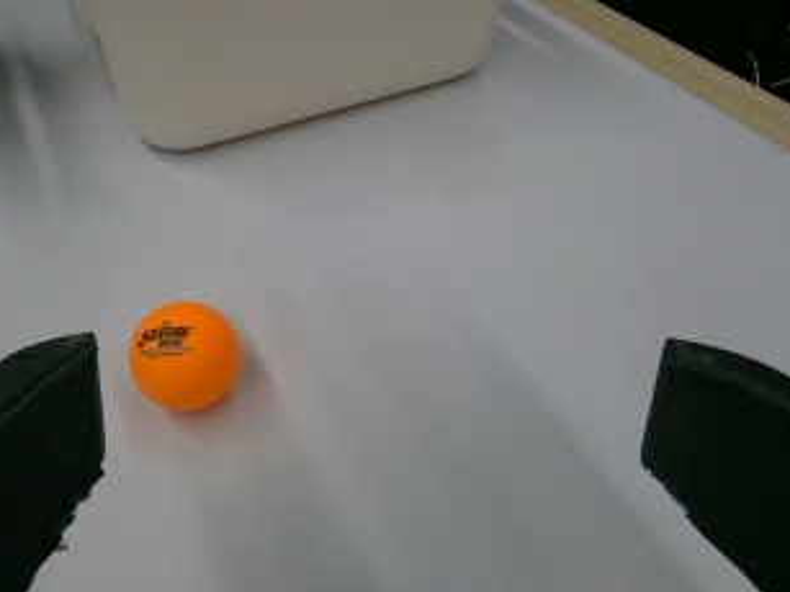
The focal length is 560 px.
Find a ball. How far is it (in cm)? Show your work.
Location: (186, 353)
Opposite edges: (129, 356), (240, 356)
Apparent size = 240 - 129 = 111 px
Actual size ≈ 3.8 cm
Distance = focal length * actual size / apparent size = 560 * 3.8 / 111 = 19.2 cm
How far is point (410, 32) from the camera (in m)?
0.32
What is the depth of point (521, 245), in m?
0.28
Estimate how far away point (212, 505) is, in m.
0.19
